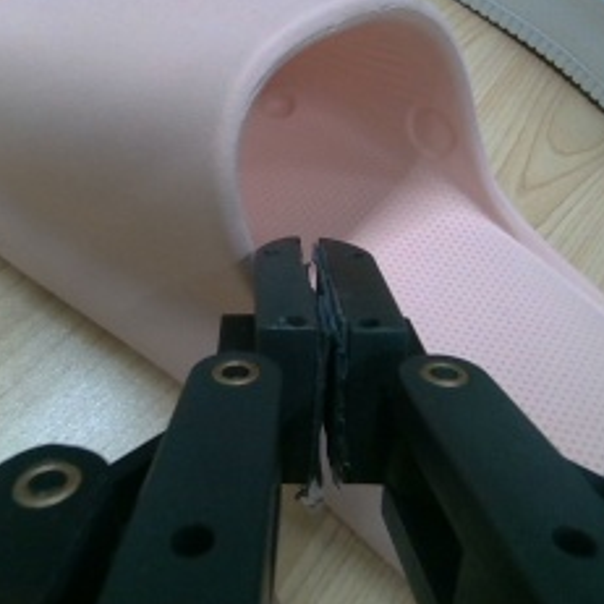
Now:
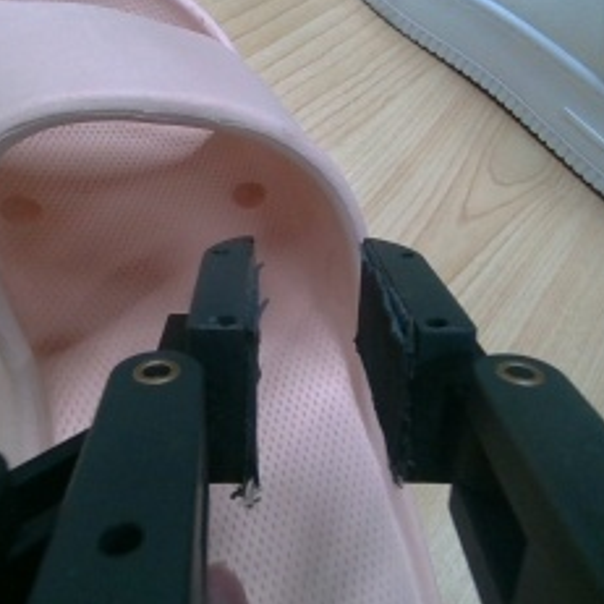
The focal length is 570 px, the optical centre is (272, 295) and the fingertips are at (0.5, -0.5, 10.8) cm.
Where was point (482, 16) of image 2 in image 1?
out of view
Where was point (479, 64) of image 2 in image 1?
[537, 27]
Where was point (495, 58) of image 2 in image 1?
[555, 20]
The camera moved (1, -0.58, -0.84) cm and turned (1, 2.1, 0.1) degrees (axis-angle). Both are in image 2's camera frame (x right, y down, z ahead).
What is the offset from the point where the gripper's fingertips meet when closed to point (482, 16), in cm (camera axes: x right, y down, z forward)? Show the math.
Same point in image 1: out of view, so can't triangulate
Depth: about 23.7 cm
Right of the camera = (x - centre x) * depth / focal length = (482 - 272) * 23.7 / 570 = 8.7 cm
Down from the camera = (y - centre y) * depth / focal length = (16 - 295) * 23.7 / 570 = -11.6 cm
Offset = (right, down, depth) - fingertips = (8.7, -11.6, 23.7) - (0.5, -0.5, 10.8) = (8.2, -11.1, 12.9) cm
Is that point where the fingertips would close? no
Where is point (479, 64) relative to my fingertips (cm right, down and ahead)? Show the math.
Same point in image 1: (537, 27)
Lens distortion: small
Corrected for the turn = (537, 27) rotated by (-1, -2.1, -0.1) degrees = (510, 43)
Disparity in x = 510 - 479 = 31 px
Pixels from centre = 510 - 272 = 238 px
Depth = (focal length * move right - pixels from centre * move ahead) / disparity = (570 * 1 - 238 * (-0.84)) / 31 = (570 - (-199.92)) / 31 = 769.92 / 31 = 24.8 cm
Right of the camera: about 9.1 cm
Down from the camera: about -10.2 cm
Offset = (right, down, depth) - fingertips = (9.1, -10.2, 24.8) - (0.5, -0.5, 10.8) = (8.6, -9.7, 14.0) cm
Is that point where the fingertips would close? no
